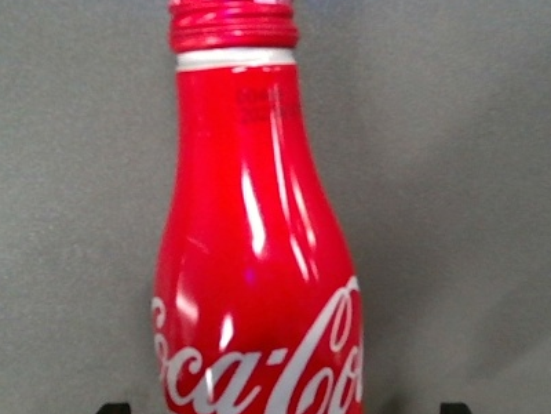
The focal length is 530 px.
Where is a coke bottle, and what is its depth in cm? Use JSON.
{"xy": [261, 313], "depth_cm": 10.6}
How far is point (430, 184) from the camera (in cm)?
15.6
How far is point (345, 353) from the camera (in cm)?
11.7
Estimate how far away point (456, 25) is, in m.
0.145
